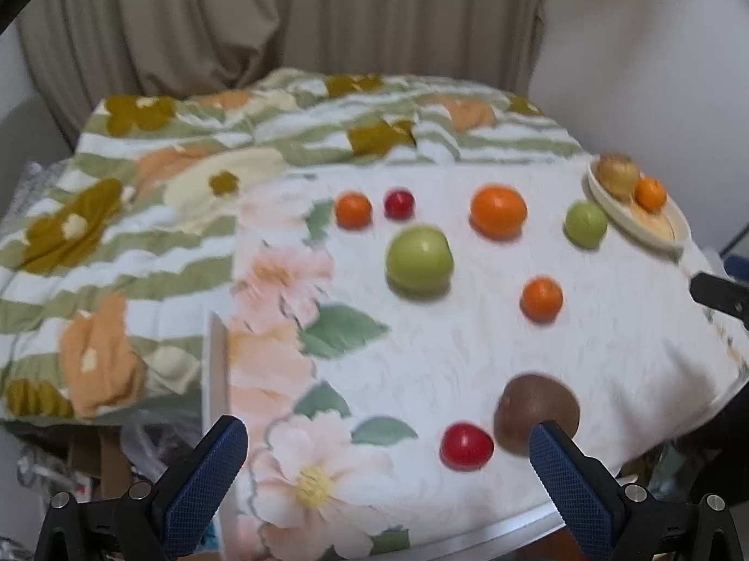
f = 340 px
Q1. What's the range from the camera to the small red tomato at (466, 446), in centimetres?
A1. 19.4 cm

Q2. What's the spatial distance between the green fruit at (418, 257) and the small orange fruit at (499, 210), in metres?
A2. 0.116 m

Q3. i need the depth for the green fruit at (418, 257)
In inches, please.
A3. 9.8 in

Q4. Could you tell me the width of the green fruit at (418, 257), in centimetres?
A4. 5.2 cm

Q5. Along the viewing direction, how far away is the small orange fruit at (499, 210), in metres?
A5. 0.300 m

